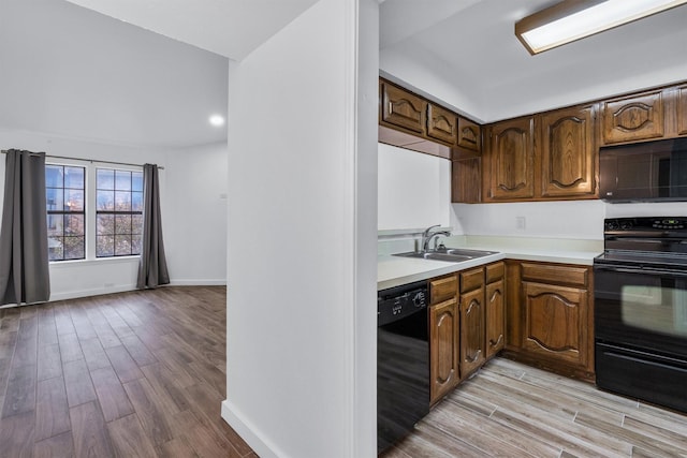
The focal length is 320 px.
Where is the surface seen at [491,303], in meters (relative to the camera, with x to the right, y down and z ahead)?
(1.11, 0.56, 2.44)

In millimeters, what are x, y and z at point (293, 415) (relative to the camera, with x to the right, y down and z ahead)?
(-227, 850, 1477)

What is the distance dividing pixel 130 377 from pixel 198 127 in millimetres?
3253

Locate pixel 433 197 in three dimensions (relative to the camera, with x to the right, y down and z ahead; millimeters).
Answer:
(858, -298, 3107)

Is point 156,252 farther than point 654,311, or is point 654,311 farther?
point 156,252

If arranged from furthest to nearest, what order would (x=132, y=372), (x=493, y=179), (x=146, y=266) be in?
(x=146, y=266) → (x=493, y=179) → (x=132, y=372)

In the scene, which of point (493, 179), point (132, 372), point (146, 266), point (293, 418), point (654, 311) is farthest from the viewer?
point (146, 266)

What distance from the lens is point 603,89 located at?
8.03ft

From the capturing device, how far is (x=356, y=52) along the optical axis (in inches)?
46.8

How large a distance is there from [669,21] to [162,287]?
6657 mm

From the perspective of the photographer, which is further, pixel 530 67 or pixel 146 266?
pixel 146 266

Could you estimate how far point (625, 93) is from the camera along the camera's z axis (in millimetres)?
2387

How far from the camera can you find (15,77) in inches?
112

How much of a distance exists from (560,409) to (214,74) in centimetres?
360

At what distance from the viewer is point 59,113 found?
12.4ft

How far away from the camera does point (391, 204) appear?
8.73ft

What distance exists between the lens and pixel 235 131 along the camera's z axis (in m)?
1.89

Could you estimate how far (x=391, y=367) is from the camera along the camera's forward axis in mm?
1570

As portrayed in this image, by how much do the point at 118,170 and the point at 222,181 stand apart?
1.64m

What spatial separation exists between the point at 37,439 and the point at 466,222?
3616 mm

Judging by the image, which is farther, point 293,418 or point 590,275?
point 590,275

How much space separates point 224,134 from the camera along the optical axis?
5.01 m

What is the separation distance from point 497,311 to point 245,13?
252 centimetres
